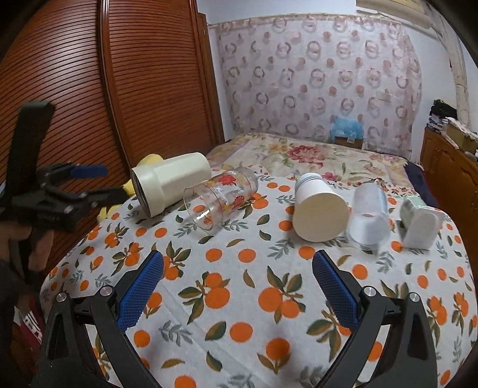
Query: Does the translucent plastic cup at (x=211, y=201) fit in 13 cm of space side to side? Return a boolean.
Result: true
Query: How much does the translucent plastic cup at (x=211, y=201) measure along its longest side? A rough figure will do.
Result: 12 cm
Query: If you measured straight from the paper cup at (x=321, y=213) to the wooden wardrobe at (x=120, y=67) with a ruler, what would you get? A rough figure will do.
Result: 98 cm
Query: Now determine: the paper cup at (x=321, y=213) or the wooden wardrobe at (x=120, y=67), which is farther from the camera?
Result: the wooden wardrobe
